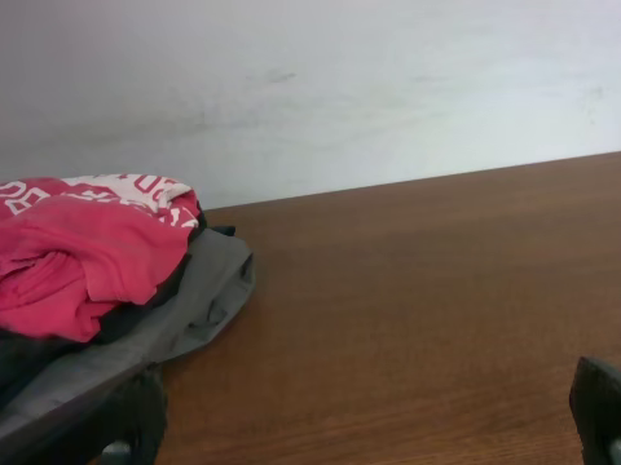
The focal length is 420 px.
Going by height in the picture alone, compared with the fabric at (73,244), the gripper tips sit lower.
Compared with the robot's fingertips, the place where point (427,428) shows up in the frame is lower.
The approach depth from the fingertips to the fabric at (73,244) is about 18.5 centimeters.
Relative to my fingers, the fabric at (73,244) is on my left.
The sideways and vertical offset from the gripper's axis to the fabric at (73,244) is 20.7 centimeters left and 6.2 centimeters down.
